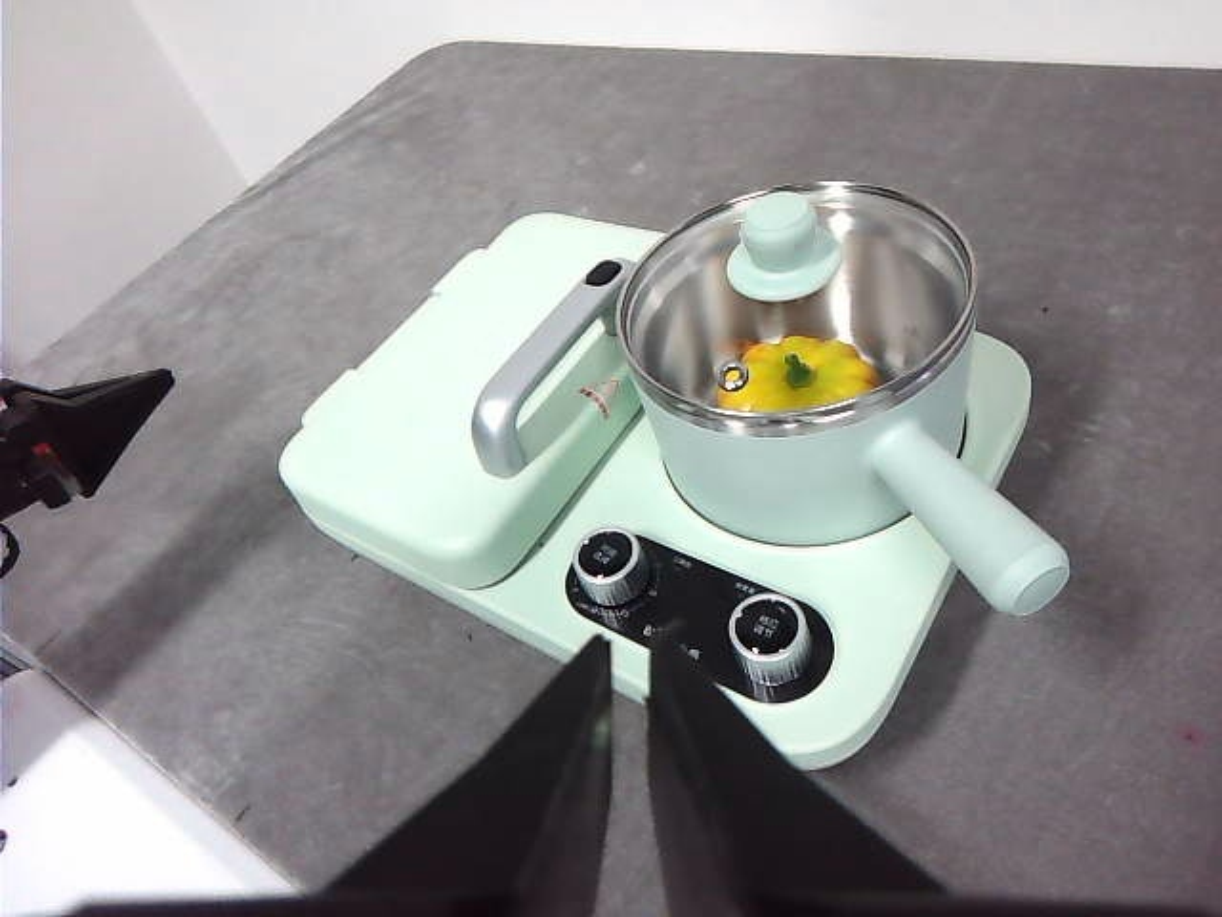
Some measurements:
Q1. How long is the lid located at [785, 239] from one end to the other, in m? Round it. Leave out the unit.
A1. 0.15

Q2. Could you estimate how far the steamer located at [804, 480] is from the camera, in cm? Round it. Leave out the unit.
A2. 37

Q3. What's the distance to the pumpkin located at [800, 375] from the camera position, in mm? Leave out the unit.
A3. 398

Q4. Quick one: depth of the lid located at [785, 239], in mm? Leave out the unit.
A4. 358

